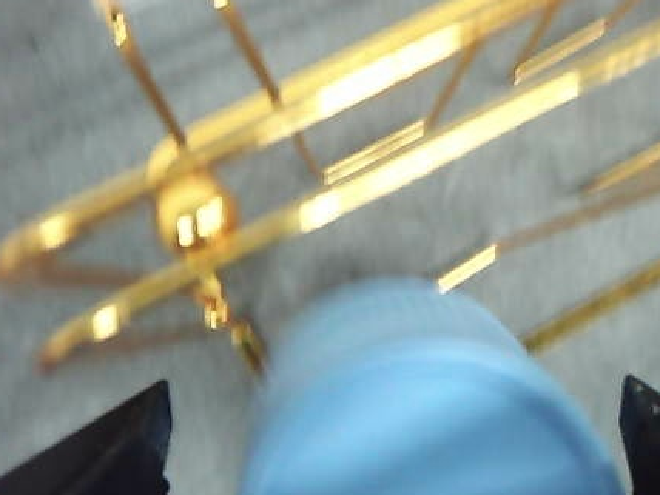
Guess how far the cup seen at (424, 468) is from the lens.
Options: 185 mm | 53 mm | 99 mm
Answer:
99 mm
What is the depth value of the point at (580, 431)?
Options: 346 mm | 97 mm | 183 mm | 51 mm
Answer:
97 mm
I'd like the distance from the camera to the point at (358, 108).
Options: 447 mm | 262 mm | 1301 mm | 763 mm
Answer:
262 mm
